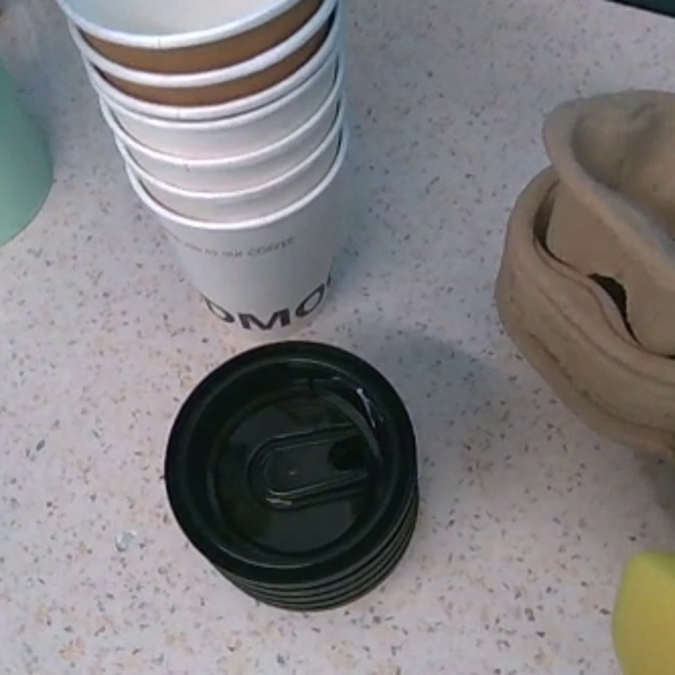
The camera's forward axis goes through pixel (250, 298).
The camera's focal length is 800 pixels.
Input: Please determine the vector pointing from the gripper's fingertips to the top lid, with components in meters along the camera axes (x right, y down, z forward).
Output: (0.014, 0.023, 0.208)
